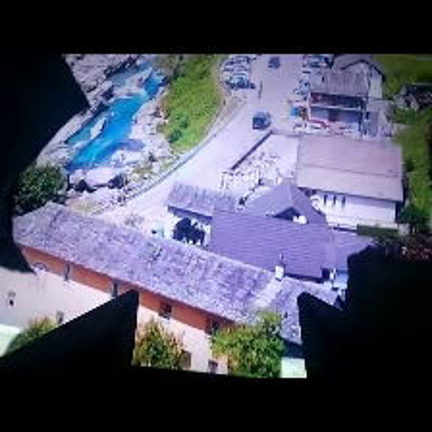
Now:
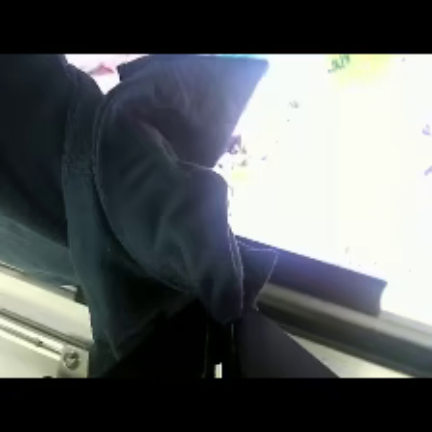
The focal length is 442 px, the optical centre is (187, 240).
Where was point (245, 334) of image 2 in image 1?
on the gripper
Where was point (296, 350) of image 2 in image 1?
on the gripper
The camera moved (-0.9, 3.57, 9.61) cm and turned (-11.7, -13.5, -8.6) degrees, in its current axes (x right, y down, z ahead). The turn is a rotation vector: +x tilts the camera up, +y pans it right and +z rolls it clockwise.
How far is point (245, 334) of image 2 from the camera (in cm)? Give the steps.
Match in image 1: it moves with the camera, so can't triangulate
Depth by eye ≈ 12.8 cm
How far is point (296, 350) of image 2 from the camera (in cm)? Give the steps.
Match in image 1: it moves with the camera, so can't triangulate
Depth by eye ≈ 11.7 cm
